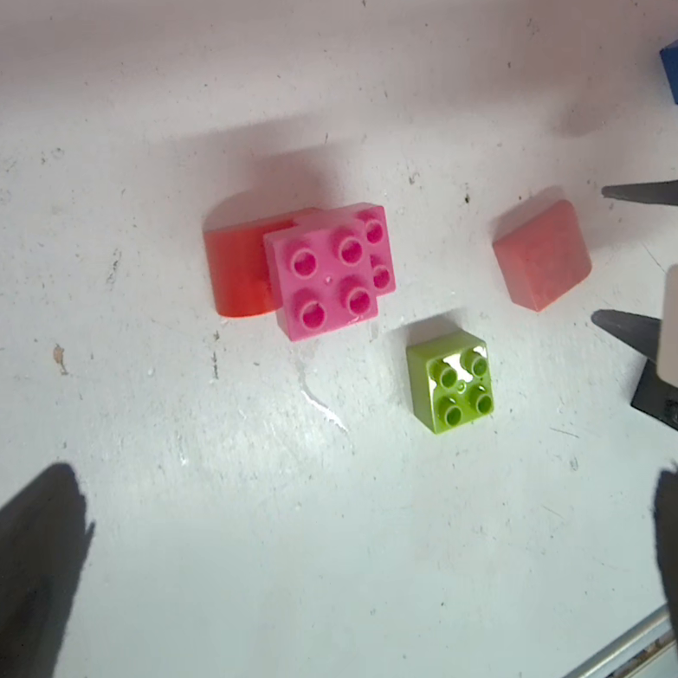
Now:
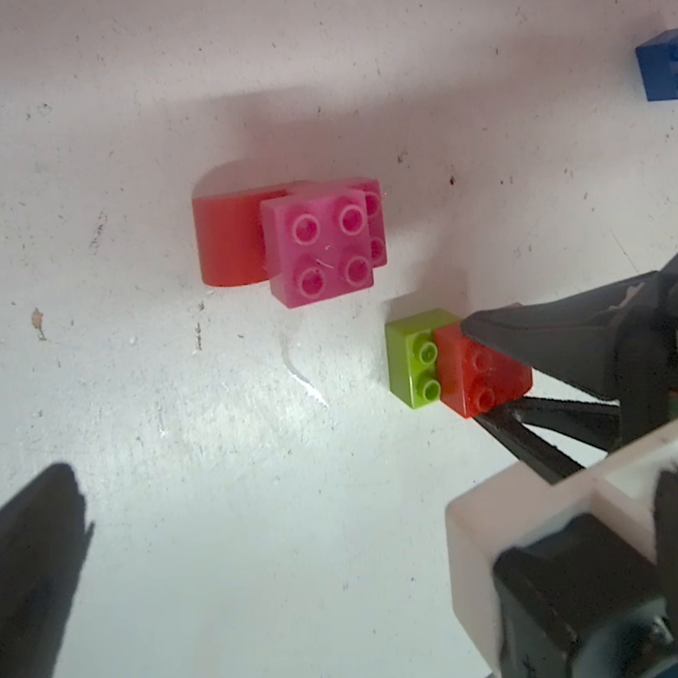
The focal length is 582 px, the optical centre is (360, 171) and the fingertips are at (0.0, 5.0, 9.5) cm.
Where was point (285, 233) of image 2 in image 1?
[284, 267]
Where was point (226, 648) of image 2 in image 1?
[256, 672]
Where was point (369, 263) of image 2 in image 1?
[372, 292]
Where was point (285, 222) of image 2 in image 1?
[284, 257]
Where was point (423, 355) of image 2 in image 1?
[443, 380]
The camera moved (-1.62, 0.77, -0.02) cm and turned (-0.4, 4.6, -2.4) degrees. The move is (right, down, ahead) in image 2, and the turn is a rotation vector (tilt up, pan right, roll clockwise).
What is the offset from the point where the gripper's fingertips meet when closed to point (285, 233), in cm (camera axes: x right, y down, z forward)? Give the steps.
In image 1: (284, 267)
Lens distortion: small
Corrected for the turn = (284, 267) rotated by (0.4, -4.6, 2.4) degrees = (232, 260)
Parallax in x = 232 - 285 = -53 px
Pixels from centre = 232 - 360 = -128 px
Depth = (focal length · move right - pixels from centre · move ahead) / parallax = (582 · (-1.62) - (-128) · (-0.02)) / (-53) = (-942.84 - 2.56) / (-53) = -945.4 / (-53) = 17.8 cm
Right of the camera = (x - centre x) · depth / focal length = (285 - 360) · 17.8 / 582 = -2.3 cm
Down from the camera = (y - centre y) · depth / focal length = (233 - 171) · 17.8 / 582 = 1.9 cm
Offset = (right, down, depth) - fingertips = (-2.3, 1.9, 17.8) - (0.0, 5.0, 9.5) = (-2.3, -3.1, 8.3) cm
Would the fingertips close on that exact spot? no
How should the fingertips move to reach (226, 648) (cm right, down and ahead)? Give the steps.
In image 1: (256, 672)
Lens distortion: small
Corrected for the turn = (256, 672) rotated by (0.4, -4.6, 2.4) degrees = (186, 669)
Parallax in x = 186 - 226 = -40 px
Pixels from centre = 186 - 360 = -174 px
Depth = (focal length · move right - pixels from centre · move ahead) / parallax = (582 · (-1.62) - (-174) · (-0.02)) / (-40) = (-942.84 - 3.48) / (-40) = -946.32 / (-40) = 23.7 cm
Right of the camera ≈ -5.5 cm
Down from the camera ≈ 18.3 cm
Offset = (right, down, depth) - fingertips = (-5.5, 18.3, 23.7) - (0.0, 5.0, 9.5) = (-5.5, 13.3, 14.2) cm
Would the fingertips close on that exact spot? no
